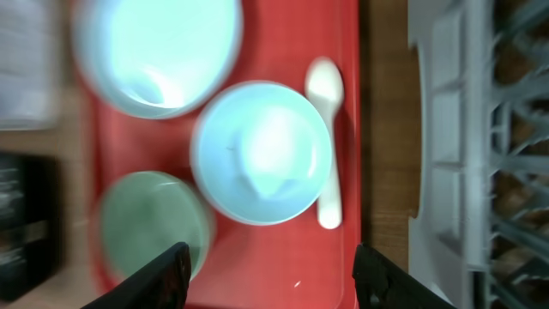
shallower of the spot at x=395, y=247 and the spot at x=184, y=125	The spot at x=395, y=247.
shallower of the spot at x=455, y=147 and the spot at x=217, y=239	The spot at x=455, y=147.
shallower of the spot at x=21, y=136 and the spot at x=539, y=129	The spot at x=539, y=129.
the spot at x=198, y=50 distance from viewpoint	29.4 cm.
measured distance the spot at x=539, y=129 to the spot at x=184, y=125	31.7 cm.
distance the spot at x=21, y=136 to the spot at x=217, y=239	30.3 cm.
